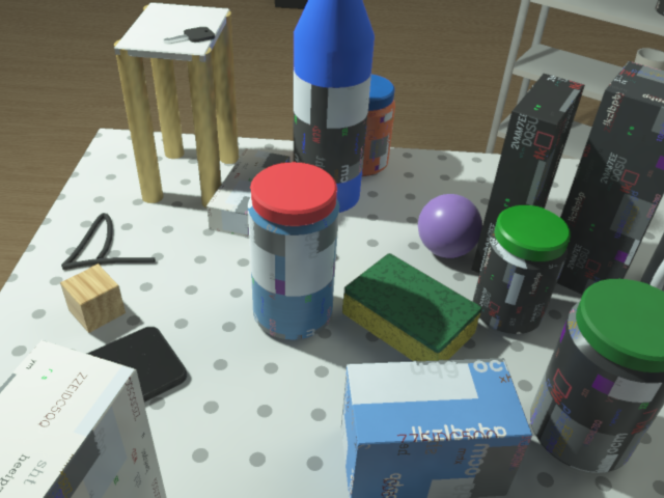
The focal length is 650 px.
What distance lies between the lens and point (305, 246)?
0.50m

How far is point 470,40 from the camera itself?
263.5 centimetres

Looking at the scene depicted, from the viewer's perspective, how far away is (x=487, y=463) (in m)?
0.44

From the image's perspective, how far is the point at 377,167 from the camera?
0.76 metres

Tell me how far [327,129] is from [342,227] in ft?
0.36

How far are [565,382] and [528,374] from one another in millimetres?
106

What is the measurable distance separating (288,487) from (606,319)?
0.25m

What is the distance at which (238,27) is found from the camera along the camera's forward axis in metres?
2.63

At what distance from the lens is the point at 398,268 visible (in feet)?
1.97

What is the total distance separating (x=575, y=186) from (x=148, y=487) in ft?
1.38

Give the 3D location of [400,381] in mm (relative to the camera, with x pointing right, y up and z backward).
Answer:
(47, -91, -449)

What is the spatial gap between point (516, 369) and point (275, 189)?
0.845 ft

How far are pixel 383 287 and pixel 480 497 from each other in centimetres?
19.1

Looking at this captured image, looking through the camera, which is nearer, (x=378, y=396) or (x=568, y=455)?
(x=378, y=396)

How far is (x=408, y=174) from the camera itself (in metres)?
0.77

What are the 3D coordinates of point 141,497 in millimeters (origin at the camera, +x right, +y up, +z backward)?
(-119, -155, -408)

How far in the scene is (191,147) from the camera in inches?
31.37

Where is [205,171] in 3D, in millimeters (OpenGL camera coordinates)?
(-130, 80, -676)

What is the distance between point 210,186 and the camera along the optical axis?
2.257ft
